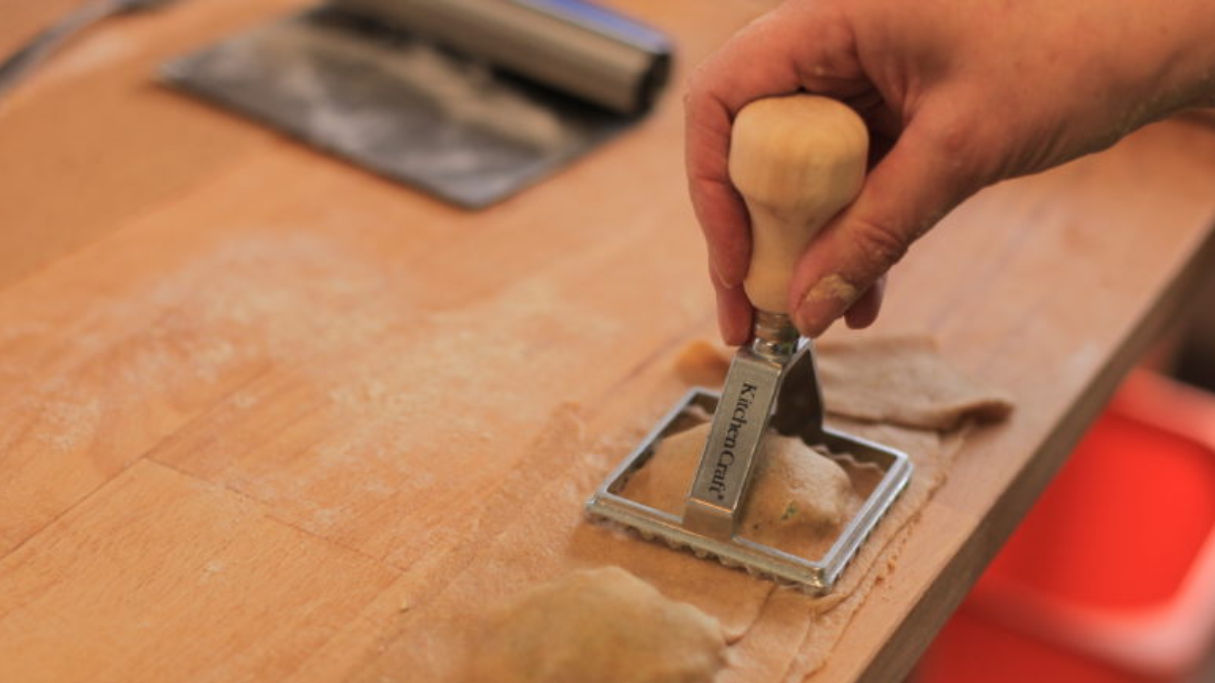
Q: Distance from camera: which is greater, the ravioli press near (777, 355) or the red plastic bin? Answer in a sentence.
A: It's the red plastic bin.
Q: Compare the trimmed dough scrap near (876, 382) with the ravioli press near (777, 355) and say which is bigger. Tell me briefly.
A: The ravioli press.
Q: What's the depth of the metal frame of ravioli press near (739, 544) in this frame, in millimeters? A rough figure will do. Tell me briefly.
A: Maybe 551 mm.
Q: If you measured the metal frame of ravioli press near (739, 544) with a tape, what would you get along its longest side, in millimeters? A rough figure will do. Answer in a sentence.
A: My estimate is 70 mm.
